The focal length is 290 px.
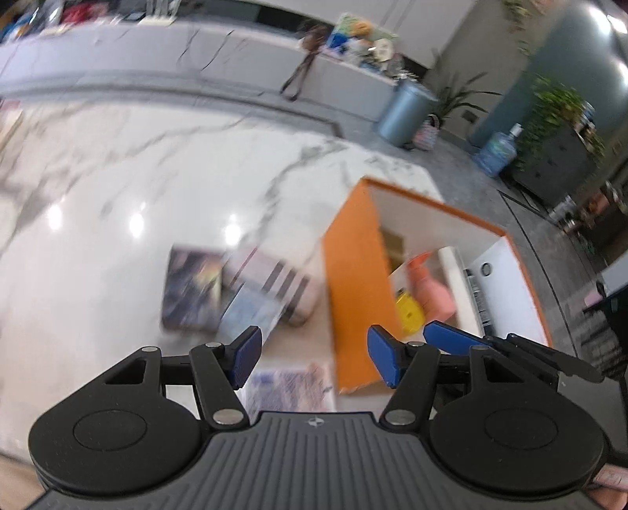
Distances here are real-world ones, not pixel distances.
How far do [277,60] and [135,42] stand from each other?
0.829 meters

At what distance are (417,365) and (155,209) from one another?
345 millimetres

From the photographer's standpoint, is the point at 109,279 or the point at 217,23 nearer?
the point at 109,279

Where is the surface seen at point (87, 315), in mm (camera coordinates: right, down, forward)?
(-226, 52, 223)

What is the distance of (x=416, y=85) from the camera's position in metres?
1.427

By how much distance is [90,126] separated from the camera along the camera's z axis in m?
0.349

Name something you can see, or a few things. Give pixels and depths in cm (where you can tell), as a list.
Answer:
- loose books [232,290]
- marble table [118,188]: 31.4 cm

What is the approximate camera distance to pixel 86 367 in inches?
7.77

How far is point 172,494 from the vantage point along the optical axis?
3.5 cm

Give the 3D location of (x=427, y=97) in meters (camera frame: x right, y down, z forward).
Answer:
(0.642, -0.940, 1.395)

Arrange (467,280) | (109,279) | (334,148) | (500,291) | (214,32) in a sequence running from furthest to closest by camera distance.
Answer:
(214,32) → (334,148) → (467,280) → (500,291) → (109,279)

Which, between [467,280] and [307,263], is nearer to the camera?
[307,263]

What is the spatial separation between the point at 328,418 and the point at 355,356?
0.213 m

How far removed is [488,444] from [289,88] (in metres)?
1.797

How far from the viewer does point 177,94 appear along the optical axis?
117.2 cm

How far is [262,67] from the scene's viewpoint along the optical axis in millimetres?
1348

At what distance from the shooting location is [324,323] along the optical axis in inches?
12.88

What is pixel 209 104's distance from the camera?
3.964ft
